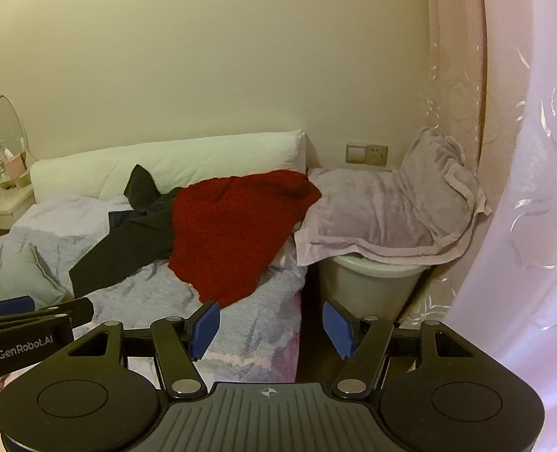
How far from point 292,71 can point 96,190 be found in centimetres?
105.0

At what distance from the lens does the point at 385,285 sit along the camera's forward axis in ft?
2.593

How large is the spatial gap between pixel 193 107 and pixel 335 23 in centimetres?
61.3

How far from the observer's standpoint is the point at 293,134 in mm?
1001

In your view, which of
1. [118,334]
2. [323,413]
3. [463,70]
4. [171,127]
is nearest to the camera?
[323,413]

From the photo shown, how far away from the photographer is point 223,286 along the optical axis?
686 mm

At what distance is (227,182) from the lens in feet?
2.880

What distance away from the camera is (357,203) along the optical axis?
0.881 m

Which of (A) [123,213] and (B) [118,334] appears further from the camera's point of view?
(A) [123,213]

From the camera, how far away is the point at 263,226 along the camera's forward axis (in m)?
0.766

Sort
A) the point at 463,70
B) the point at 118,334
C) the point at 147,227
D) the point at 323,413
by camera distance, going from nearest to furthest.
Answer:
the point at 323,413, the point at 118,334, the point at 463,70, the point at 147,227

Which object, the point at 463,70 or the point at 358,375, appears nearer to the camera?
the point at 358,375

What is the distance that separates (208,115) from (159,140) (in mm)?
264

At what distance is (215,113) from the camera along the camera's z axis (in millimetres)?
1007

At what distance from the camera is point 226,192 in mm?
833

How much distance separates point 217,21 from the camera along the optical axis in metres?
0.778

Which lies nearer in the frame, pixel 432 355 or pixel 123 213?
pixel 432 355

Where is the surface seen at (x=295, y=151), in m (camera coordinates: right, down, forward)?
(0.062, -0.265, 0.983)

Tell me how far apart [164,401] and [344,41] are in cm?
99.5

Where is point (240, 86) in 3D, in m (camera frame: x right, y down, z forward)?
(-0.133, -0.506, 0.929)

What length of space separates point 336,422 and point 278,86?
1.016 metres

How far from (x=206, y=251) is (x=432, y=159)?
71.7cm

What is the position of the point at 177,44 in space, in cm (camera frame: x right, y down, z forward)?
(-36.8, -68.2, 84.3)
